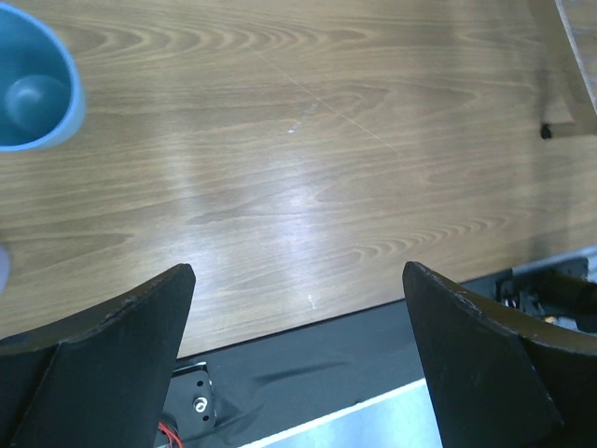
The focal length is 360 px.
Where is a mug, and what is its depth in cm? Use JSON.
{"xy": [42, 92], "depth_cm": 28.7}
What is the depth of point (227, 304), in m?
0.370
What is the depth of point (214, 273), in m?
0.360
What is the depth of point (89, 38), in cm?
29.3
